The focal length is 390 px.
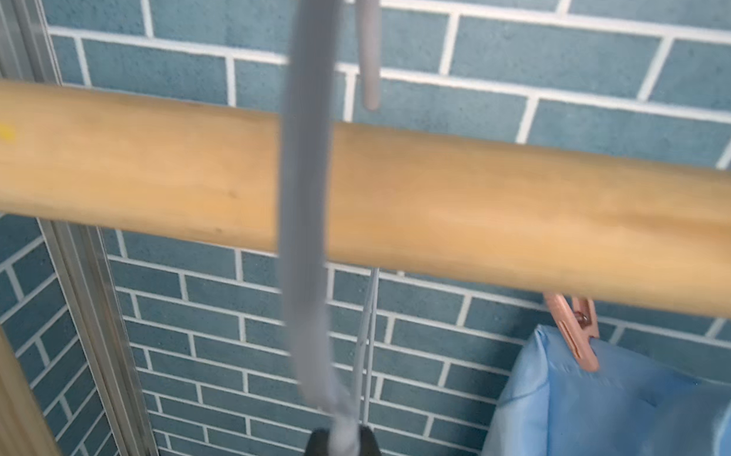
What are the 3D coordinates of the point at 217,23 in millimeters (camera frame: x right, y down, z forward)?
(-107, -138, 271)

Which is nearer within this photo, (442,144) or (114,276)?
(442,144)

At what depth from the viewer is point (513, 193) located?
74 millimetres

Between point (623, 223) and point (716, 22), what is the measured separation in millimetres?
247

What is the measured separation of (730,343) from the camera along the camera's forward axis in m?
0.341

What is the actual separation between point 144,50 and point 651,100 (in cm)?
35.7

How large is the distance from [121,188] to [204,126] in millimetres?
20

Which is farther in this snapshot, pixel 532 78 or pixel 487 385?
pixel 487 385

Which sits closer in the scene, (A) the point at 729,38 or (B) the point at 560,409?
(A) the point at 729,38

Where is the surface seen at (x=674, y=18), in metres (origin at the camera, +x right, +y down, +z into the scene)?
(0.178, -0.114, 0.235)

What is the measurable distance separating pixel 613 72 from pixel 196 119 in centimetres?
26.9

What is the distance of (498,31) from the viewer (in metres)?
0.252

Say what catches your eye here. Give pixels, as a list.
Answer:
- empty white hanger [308,197]

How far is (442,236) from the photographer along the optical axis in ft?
0.246

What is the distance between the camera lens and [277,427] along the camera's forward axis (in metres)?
0.513

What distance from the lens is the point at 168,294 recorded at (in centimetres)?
42.9

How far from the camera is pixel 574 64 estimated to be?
0.835 ft

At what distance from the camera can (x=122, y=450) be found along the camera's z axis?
1.773 ft
